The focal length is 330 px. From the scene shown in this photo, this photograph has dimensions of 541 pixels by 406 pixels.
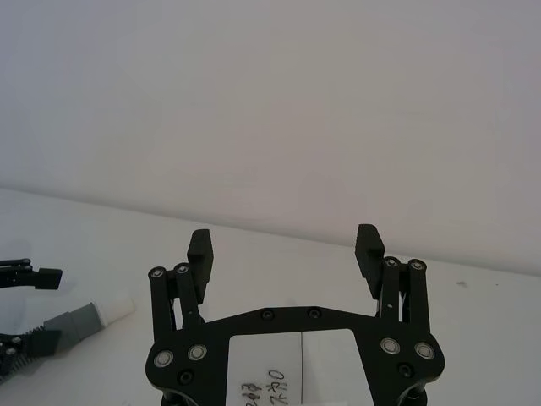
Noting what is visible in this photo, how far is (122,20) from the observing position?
334mm

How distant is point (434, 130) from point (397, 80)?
0.061m

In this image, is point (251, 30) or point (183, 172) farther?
point (183, 172)

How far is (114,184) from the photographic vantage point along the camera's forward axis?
44.0 cm

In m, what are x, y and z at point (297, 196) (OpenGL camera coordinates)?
(0.029, 0.007, -0.385)

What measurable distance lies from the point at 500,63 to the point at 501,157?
8.7 centimetres

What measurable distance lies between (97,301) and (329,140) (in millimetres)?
269

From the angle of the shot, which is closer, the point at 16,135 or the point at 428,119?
the point at 428,119

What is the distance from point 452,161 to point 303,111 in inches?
6.08

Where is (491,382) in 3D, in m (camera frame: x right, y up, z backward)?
(0.164, -0.134, -0.246)

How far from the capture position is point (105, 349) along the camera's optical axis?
10.12 inches

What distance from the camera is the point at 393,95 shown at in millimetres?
307

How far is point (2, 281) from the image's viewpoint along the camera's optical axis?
0.818 feet

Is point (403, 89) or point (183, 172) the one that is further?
point (183, 172)

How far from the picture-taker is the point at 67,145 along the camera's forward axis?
0.430m

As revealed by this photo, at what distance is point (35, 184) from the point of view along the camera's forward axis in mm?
464

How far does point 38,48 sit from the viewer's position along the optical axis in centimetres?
36.9

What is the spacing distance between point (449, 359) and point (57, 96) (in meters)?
0.491

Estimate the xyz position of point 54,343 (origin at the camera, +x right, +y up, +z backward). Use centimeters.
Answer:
(-16.3, -10.5, -24.6)

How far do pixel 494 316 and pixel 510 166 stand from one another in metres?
0.142

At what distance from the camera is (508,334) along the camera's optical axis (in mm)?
282
